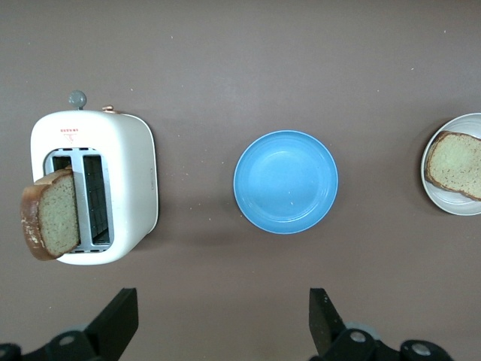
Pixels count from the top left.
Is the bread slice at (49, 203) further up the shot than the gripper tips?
Yes.
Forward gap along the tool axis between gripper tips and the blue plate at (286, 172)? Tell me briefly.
The blue plate: 406 mm.
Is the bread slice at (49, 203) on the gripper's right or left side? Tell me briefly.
Left, no doubt.
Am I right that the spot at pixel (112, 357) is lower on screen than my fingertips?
Yes.
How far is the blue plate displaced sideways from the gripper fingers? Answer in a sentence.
It comes to 94 mm to the right.
